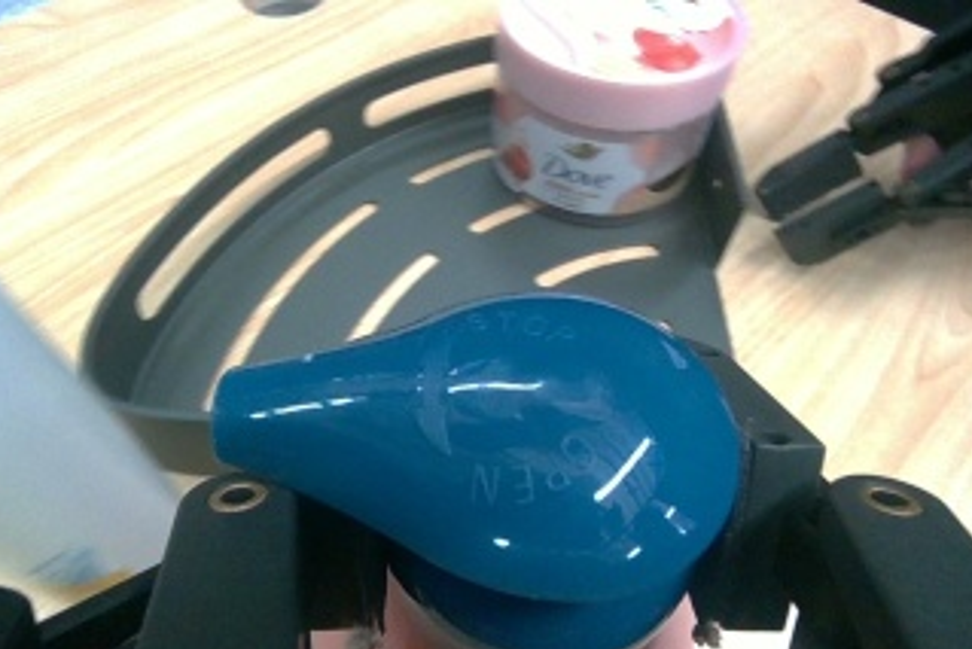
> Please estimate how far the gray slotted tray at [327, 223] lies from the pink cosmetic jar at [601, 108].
12.4cm
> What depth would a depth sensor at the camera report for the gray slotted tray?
28.9cm
